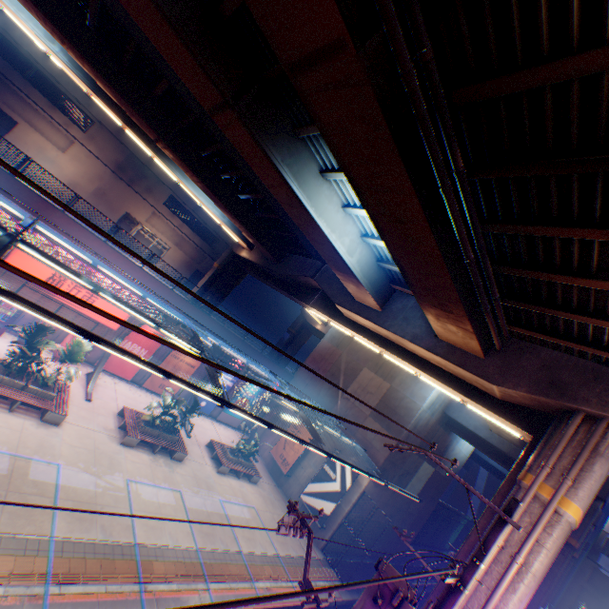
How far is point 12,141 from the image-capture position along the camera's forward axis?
1146 inches

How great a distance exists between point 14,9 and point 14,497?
79.8ft

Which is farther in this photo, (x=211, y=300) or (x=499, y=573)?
(x=211, y=300)

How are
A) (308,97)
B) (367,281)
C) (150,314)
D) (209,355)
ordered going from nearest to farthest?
(308,97) → (209,355) → (367,281) → (150,314)

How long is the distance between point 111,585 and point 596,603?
40.8m

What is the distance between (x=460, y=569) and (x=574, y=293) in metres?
9.08

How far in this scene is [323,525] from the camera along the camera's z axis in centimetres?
2106

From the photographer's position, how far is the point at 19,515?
9578 mm

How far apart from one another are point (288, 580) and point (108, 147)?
41353 millimetres

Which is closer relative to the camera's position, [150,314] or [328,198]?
[328,198]

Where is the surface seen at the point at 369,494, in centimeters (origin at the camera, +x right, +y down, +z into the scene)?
(475, 1384, 2220)

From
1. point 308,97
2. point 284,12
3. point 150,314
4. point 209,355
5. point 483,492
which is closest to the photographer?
point 284,12

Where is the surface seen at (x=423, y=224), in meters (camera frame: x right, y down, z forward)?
(2.96, -2.00, 7.56)

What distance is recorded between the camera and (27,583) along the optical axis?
8297mm

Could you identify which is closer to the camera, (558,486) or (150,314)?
(558,486)

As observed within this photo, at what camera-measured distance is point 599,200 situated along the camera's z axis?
6.17m

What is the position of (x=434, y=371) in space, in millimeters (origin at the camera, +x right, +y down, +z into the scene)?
(6045, 3122, 14172)

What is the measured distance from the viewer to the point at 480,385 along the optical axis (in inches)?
487

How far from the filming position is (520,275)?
8773mm

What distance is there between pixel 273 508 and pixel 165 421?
32.5 feet

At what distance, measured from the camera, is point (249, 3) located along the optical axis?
18.5 ft

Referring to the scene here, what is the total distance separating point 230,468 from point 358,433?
980cm

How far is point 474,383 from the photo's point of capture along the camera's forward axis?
12672 mm
